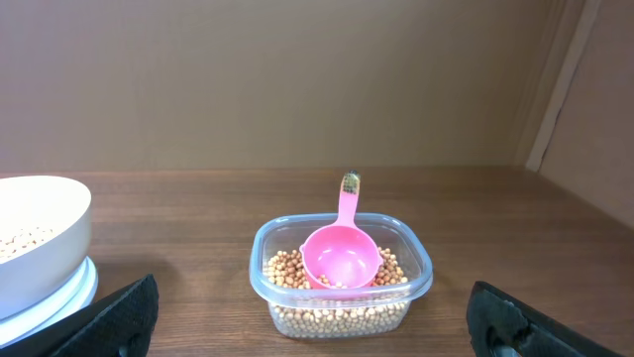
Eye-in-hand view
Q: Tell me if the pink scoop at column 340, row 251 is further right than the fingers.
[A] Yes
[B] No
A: [A]
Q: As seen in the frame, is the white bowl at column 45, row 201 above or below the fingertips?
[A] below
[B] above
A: [B]
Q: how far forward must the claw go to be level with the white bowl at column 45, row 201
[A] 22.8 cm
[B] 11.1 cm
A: [A]
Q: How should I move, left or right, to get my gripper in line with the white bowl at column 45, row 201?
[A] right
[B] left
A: [B]
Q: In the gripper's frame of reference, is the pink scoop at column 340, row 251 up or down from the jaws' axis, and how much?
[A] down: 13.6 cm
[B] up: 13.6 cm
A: [A]
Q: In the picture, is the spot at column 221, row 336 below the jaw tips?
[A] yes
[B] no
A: [A]
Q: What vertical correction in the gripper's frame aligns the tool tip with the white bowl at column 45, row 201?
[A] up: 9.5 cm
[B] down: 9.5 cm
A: [B]
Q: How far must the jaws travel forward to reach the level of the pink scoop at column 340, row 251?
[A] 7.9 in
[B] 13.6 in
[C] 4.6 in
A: [A]
